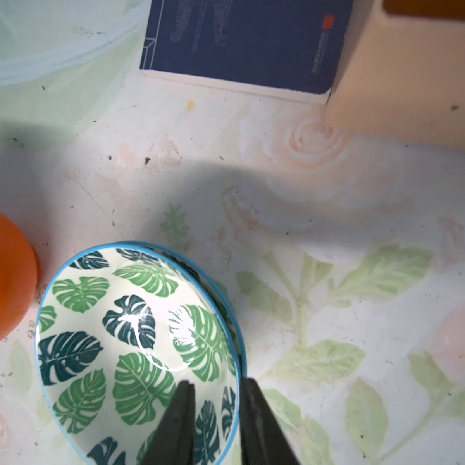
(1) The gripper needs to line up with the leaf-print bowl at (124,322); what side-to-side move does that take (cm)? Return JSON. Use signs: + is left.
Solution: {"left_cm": 6.3}
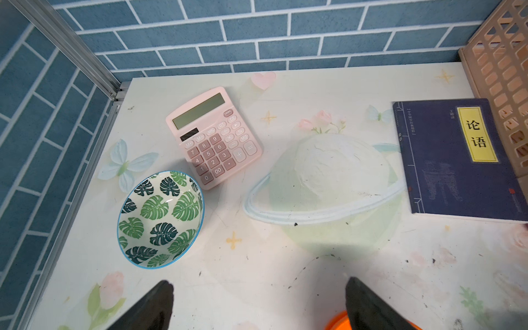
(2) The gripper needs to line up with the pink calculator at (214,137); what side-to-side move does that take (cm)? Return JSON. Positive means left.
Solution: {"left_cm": 7.6}
